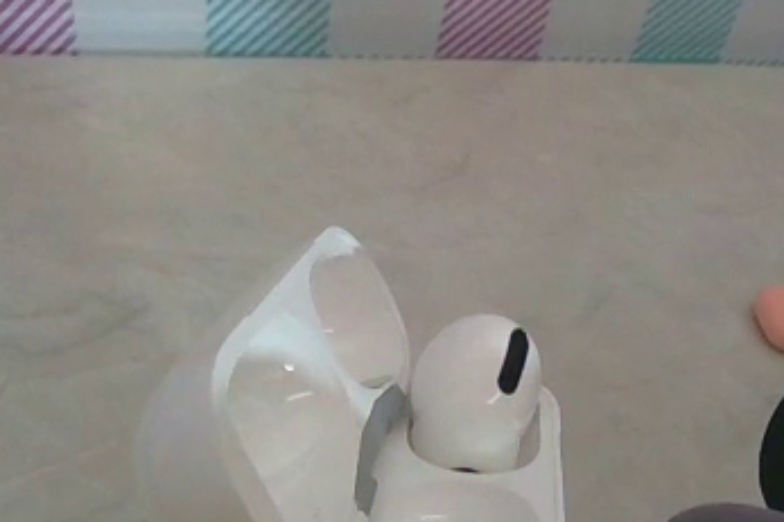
Which half of a mirrored copy of this photo contains the lid, left or right?
A. right
B. left
-> A.
Which way should the camera pan to bring the lid to the centre of the view, right or left?
A. left
B. right
-> A.
